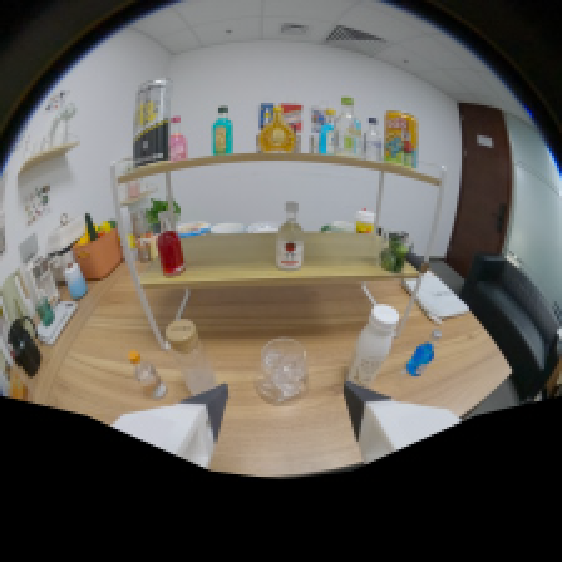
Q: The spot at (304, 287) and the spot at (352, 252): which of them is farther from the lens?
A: The spot at (304, 287).
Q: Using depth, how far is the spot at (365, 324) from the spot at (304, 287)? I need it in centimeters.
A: Approximately 19.4 centimetres.
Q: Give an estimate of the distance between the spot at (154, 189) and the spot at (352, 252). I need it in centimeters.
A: Approximately 160.2 centimetres.
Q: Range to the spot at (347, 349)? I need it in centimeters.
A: Approximately 39.6 centimetres.
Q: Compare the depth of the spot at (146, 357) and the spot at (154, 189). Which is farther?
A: The spot at (154, 189).
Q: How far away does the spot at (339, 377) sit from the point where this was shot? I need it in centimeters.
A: Approximately 34.2 centimetres.
